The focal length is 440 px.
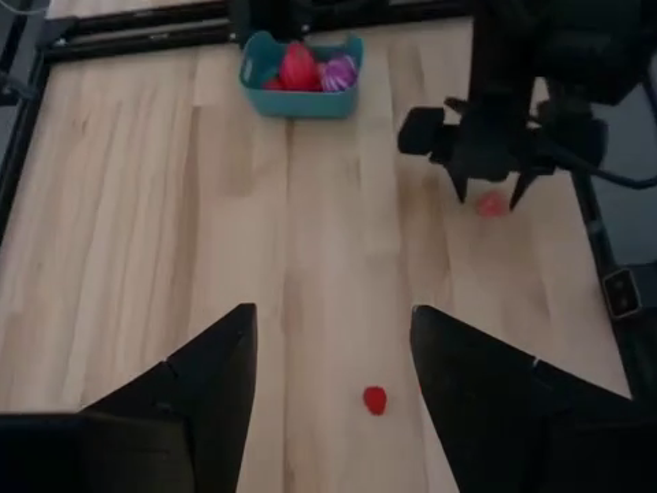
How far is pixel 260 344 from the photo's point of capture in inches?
19.08

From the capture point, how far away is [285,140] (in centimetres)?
59.3

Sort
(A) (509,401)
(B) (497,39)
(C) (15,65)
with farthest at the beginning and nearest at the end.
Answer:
(C) (15,65) → (B) (497,39) → (A) (509,401)

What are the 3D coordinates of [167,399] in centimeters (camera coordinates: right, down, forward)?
(-2.2, 2.1, 6.0)

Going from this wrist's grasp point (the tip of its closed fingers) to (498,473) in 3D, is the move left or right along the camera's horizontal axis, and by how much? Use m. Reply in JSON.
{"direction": "right", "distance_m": 0.026}

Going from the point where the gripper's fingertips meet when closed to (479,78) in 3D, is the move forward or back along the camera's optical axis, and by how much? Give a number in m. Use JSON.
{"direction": "forward", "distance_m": 0.296}

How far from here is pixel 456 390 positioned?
0.084 m

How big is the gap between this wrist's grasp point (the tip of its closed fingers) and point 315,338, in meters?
0.383

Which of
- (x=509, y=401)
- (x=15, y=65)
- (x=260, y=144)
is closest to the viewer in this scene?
(x=509, y=401)

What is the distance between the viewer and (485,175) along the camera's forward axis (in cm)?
42.0

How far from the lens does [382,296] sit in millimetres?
498

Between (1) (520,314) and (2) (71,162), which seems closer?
(1) (520,314)

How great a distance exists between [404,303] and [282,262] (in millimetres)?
147

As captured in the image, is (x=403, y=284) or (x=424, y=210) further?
(x=424, y=210)

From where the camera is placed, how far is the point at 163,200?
0.567m

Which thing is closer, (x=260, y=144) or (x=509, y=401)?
(x=509, y=401)

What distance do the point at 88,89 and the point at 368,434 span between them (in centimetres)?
63.4

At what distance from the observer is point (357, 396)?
45.7cm

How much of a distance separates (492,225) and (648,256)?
16.1 cm

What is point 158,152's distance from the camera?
1.965 ft

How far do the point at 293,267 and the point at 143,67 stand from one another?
41.7cm

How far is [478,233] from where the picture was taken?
0.522 meters

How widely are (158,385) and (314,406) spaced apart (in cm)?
41.8

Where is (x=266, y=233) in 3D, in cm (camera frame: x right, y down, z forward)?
(-7.7, -1.6, 53.8)

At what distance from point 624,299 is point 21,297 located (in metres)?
0.676

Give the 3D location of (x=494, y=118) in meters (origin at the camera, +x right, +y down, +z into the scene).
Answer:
(0.151, -0.117, 0.416)

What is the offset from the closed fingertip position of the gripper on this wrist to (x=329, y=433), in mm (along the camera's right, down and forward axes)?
(-1, 168, 334)
